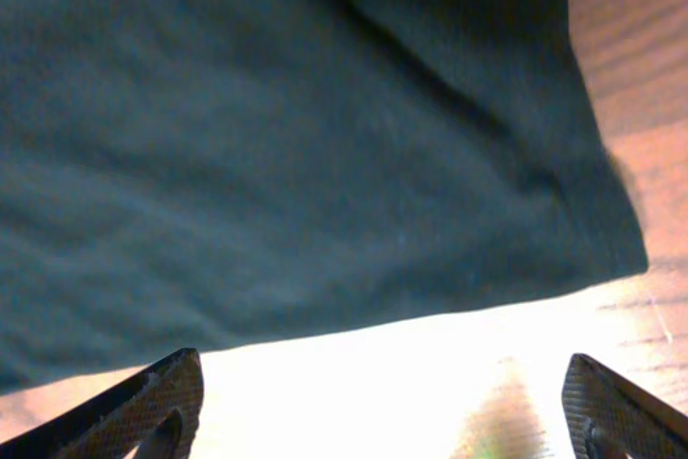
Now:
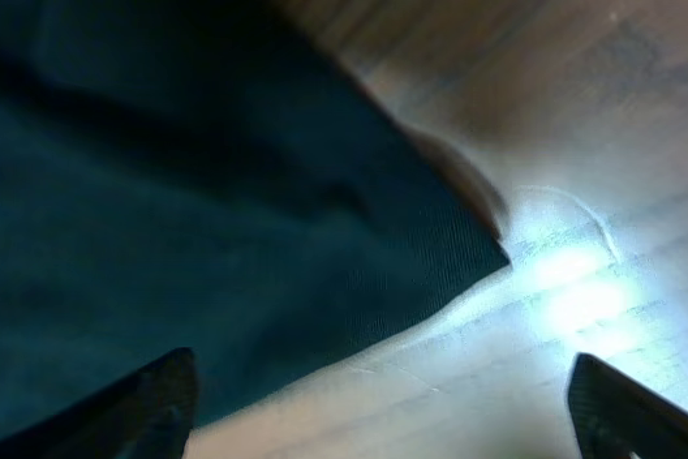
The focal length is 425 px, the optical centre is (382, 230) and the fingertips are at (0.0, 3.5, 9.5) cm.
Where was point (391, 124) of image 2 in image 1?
[600, 139]
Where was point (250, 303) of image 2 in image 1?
[413, 241]
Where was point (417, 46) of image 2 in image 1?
[648, 92]
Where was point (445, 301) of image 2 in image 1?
[586, 285]
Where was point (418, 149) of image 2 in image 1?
[610, 165]
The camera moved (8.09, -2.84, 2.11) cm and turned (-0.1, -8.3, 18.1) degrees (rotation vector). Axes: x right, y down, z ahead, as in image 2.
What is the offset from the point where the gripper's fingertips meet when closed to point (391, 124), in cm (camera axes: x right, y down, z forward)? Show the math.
Same point in image 1: (600, 139)
Lens distortion: small
Corrected for the turn = (600, 139) rotated by (0.1, 8.3, -18.1) degrees = (639, 52)
Disparity in x = 639 - 391 = 248 px
Pixels from centre = 639 - 382 = 257 px
Depth = (focal length * move right - pixels from centre * move ahead) / disparity = (425 * 8.09 - 257 * 2.11) / 248 = (3438.25 - 542.27) / 248 = 2895.98 / 248 = 11.7 cm
Right of the camera = (x - centre x) * depth / focal length = (391 - 382) * 11.7 / 425 = 0.2 cm
Down from the camera = (y - centre y) * depth / focal length = (124 - 230) * 11.7 / 425 = -2.9 cm
From the fingertips = (right, down, depth) - fingertips = (0.2, -2.9, 11.7) - (0.0, 3.5, 9.5) = (0.2, -6.4, 2.2) cm
Is that point where the fingertips would close? no
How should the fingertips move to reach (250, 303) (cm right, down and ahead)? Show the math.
Same point in image 1: (413, 241)
Lens distortion: small
Corrected for the turn = (413, 241) rotated by (0.1, 8.3, -18.1) degrees = (477, 220)
Disparity in x = 477 - 250 = 227 px
Pixels from centre = 477 - 382 = 95 px
Depth = (focal length * move right - pixels from centre * move ahead) / disparity = (425 * 8.09 - 95 * 2.11) / 227 = (3438.25 - 200.45) / 227 = 3237.8 / 227 = 14.3 cm
Right of the camera = (x - centre x) * depth / focal length = (250 - 382) * 14.3 / 425 = -4.4 cm
Down from the camera = (y - centre y) * depth / focal length = (303 - 230) * 14.3 / 425 = 2.5 cm
From the fingertips = (right, down, depth) - fingertips = (-4.4, 2.5, 14.3) - (0.0, 3.5, 9.5) = (-4.4, -1.0, 4.8) cm
Is that point where the fingertips would close? no
